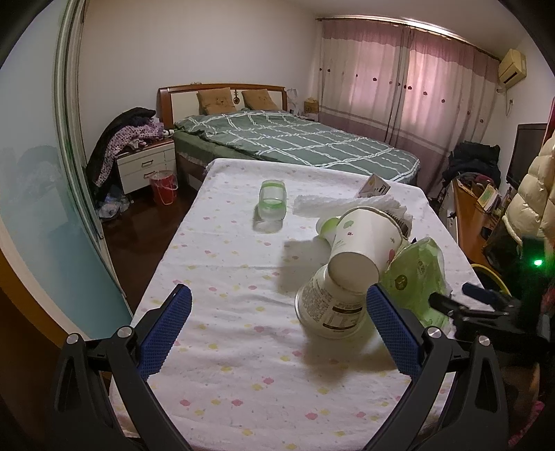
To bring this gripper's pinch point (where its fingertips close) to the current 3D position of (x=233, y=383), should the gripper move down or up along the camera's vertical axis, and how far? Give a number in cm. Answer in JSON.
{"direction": "down", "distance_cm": 11.8}

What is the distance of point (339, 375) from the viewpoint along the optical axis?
0.180 metres

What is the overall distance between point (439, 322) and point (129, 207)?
2.229m

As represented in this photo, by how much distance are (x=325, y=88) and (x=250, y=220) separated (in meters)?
3.615

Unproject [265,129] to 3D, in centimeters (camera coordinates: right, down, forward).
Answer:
(-9.9, -97.9, 196.1)

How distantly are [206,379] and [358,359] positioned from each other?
0.542 feet

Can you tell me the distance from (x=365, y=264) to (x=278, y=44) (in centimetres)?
350.2

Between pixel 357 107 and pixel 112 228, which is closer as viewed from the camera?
pixel 112 228

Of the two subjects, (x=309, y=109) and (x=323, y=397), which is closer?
(x=323, y=397)

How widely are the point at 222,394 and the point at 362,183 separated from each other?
56.2cm

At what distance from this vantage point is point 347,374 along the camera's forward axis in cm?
18.1

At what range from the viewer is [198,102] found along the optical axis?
6.606ft

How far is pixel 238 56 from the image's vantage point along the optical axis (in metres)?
2.077

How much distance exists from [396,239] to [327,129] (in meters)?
2.493

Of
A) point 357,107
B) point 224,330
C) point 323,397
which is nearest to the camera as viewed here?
point 323,397

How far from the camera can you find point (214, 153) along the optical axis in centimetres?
144.3

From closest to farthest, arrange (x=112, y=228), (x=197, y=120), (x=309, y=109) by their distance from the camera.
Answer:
(x=112, y=228) < (x=197, y=120) < (x=309, y=109)

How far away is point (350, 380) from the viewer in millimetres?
175

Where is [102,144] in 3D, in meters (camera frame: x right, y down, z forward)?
(-1.580, -0.770, 1.360)

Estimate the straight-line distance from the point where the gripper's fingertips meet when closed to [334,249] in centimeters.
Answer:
9.6

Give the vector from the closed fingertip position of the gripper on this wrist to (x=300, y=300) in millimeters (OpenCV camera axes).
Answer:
(31, 53, 119)

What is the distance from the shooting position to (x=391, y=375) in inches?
6.87

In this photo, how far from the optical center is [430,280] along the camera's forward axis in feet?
0.707

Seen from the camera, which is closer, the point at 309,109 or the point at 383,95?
the point at 383,95

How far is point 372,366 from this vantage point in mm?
186

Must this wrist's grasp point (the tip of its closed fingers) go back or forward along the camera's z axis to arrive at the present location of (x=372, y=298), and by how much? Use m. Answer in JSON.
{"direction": "back", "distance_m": 0.031}

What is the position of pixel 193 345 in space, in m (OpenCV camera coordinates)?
(-0.089, 0.127, 0.194)
